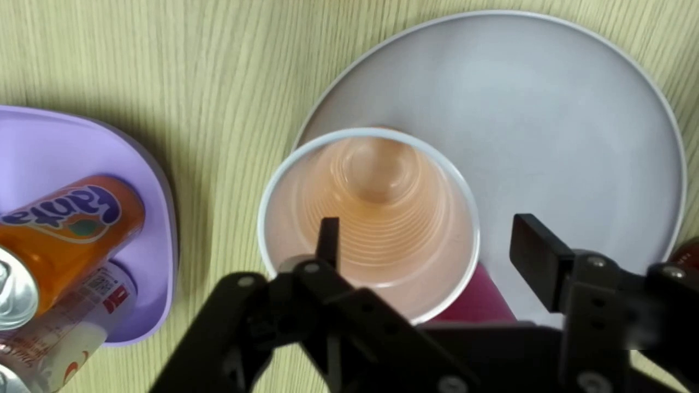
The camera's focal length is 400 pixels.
Has the surface at column 217, row 278 got more than 10 cm of space between it and the camera?
yes
Report the depth value at the surface at column 123, row 251. [cm]
about 31.5 cm
Distance of the surface at column 626, row 202 from the lens in cm?
about 27.5 cm
what depth is the surface at column 94, row 148 at
[cm]
about 28.8 cm
